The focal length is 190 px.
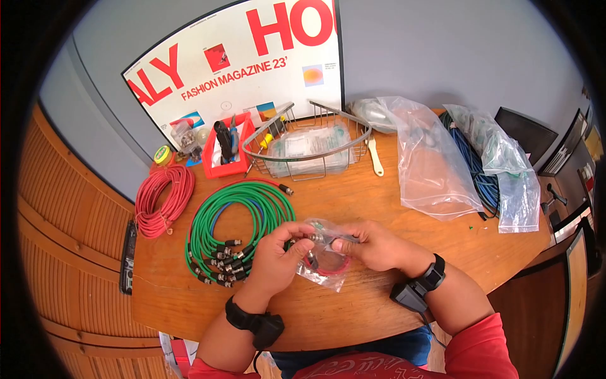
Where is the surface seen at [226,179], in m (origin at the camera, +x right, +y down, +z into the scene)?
(-0.235, -0.067, 0.497)

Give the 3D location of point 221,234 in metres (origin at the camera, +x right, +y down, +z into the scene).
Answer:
(-0.210, 0.070, 0.412)

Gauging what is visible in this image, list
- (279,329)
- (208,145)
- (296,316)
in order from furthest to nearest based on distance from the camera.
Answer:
(208,145)
(296,316)
(279,329)

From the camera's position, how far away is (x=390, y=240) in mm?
270

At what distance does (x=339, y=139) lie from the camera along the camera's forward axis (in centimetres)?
45.4

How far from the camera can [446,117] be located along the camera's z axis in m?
0.466

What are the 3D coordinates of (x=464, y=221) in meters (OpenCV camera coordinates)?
(0.351, 0.040, 0.344)

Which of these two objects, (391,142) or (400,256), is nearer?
(400,256)

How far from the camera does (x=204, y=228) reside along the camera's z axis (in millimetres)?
414

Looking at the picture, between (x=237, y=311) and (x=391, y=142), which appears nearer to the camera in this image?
(x=237, y=311)

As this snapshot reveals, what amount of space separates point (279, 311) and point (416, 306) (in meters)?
0.247

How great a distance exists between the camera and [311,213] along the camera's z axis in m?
0.404

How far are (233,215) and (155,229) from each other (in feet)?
0.798

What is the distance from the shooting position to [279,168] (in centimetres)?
43.7

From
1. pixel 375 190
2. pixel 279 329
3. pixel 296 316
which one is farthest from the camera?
pixel 375 190

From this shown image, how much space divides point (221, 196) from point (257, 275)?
0.850 feet

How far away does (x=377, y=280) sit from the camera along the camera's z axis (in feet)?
1.075

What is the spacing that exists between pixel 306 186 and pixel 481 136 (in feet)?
1.569

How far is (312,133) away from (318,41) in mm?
245

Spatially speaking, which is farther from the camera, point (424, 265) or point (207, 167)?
point (207, 167)

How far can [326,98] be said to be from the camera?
0.488 metres

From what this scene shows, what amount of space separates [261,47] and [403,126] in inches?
15.37

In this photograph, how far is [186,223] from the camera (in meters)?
0.440
